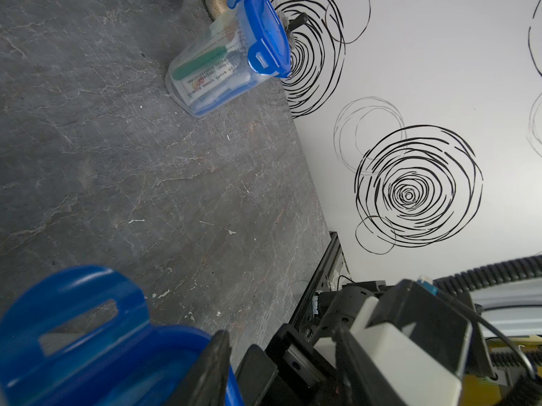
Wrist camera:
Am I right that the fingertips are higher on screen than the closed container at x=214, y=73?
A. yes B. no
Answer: B
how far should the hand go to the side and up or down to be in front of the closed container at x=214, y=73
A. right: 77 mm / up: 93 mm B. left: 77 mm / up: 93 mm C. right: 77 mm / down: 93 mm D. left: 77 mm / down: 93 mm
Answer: B
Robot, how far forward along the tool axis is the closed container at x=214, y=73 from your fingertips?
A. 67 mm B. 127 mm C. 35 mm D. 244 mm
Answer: D
